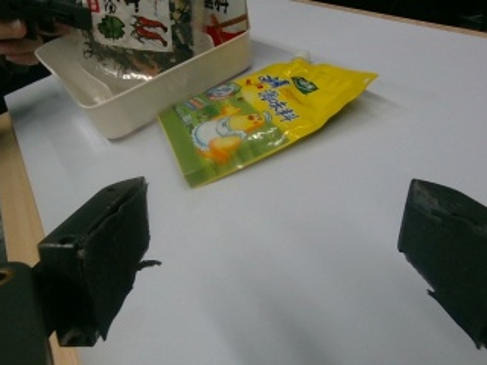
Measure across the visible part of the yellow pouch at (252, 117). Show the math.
Real size ≈ 19.8 cm
Opposite edges: (174, 153), (356, 70)
Size in the image = √((356 - 174)² + (153 - 70)²) = 200 px
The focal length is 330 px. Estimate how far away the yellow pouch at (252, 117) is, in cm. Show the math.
Distance = focal length × real size / size in the image = 330 × 19.8 / 200 = 32.7 cm
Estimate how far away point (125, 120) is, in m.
0.36
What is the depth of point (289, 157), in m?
0.29
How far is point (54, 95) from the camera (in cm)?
50.6
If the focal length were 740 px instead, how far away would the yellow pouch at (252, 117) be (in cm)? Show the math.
Distance = focal length × real size / size in the image = 740 × 19.8 / 200 = 73.3 cm
